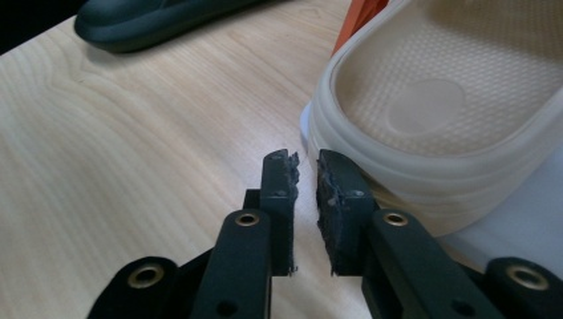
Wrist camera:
The point at column 372, row 120 is at a depth of 10.2 cm.
The point at column 318, row 23 is at a depth of 22.9 cm.
The point at column 72, row 170 is at a depth of 18.3 cm.
